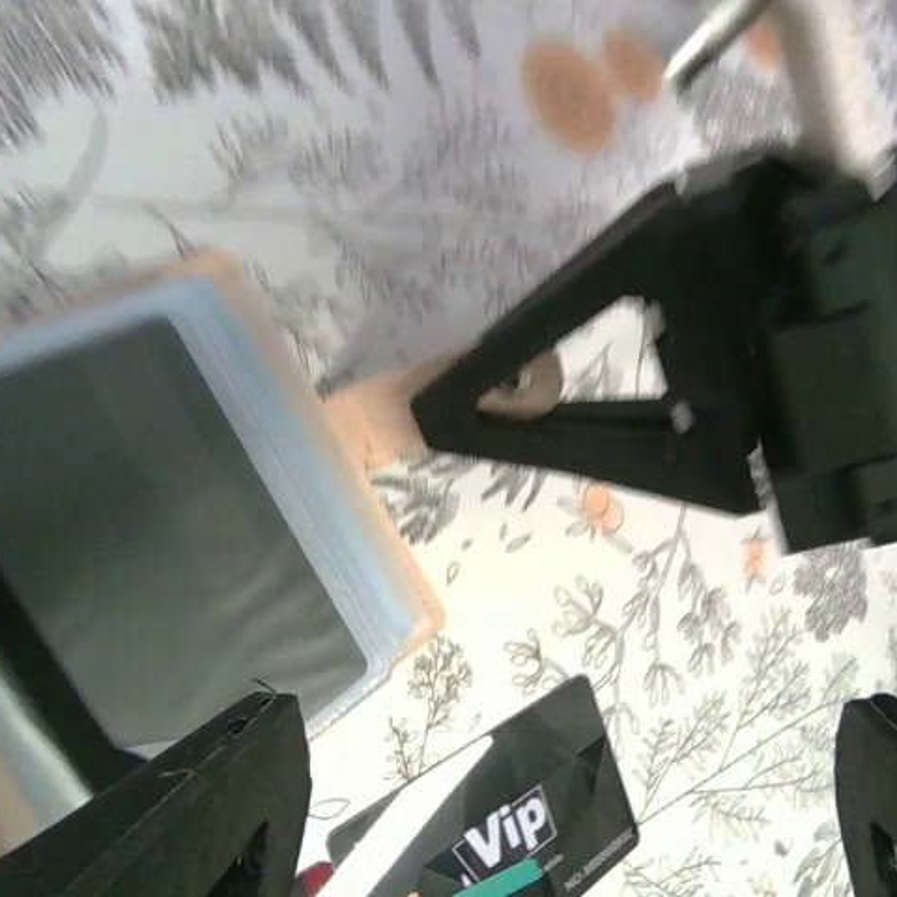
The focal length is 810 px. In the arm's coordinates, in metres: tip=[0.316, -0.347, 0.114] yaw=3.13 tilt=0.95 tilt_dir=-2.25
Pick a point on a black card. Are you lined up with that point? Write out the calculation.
Black card: pixel (531, 804)
Going straight down, the gripper lands at: (252, 705)
Gap right in the image ≈ 0.077 m
Gap up in the image ≈ -0.028 m
Image right, in the arm's axes = (cos(yaw), sin(yaw)) = (cos(3.13), sin(3.13)) = (-1.000, 0.012)
Image up, in the arm's axes = (-sin(yaw), cos(yaw)) = (-0.012, -1.000)
Move = gap right × image right + gap up × image up = 0.077 × (-1.000, 0.012) + (-0.028) × (-0.012, -1.000) = (-0.077, 0.029) m
New position = tip + move = (0.316, -0.347) + (-0.077, 0.029) = (0.239, -0.318) m
Length of the move = √((-0.077)² + 0.029²) = 0.082 m
Lined up (within 0.02 m)? 0.082 ≥ 0.02, so no
